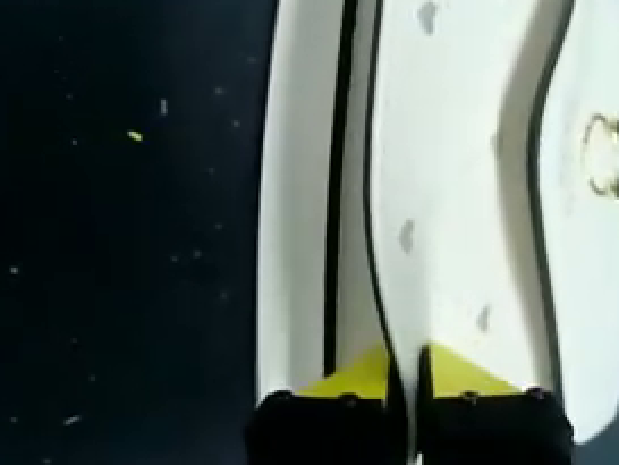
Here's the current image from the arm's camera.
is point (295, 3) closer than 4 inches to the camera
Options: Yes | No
No
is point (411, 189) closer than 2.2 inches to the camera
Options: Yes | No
No
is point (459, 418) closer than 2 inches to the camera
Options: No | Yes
No
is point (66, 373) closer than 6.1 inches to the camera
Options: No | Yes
Yes
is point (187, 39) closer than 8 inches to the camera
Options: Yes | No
Yes
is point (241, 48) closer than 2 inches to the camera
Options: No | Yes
No
